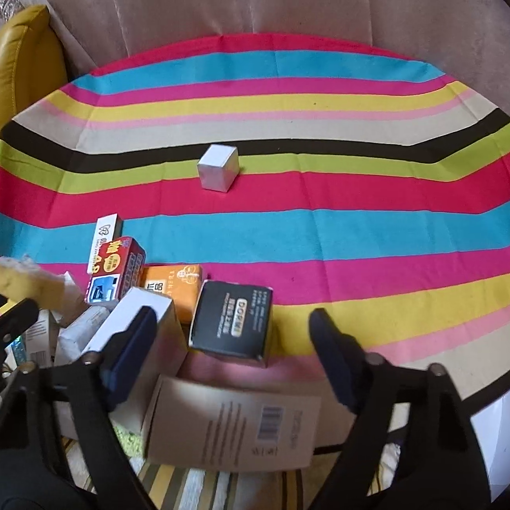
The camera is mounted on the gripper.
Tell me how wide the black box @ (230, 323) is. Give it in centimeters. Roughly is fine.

4 cm

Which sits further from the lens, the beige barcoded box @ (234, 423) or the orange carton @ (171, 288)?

The orange carton is deeper.

